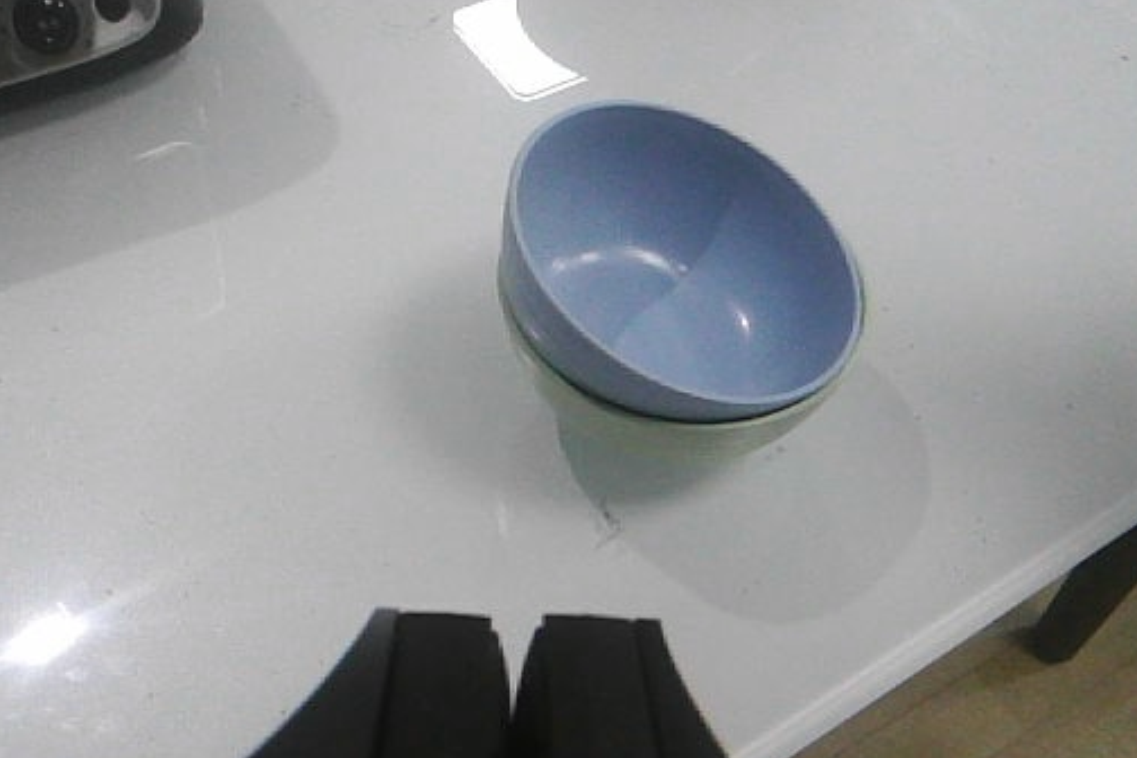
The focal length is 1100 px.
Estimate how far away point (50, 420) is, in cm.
42.3
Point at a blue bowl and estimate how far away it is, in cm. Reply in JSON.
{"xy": [675, 274], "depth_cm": 44.4}
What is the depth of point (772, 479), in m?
0.417
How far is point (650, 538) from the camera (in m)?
0.401
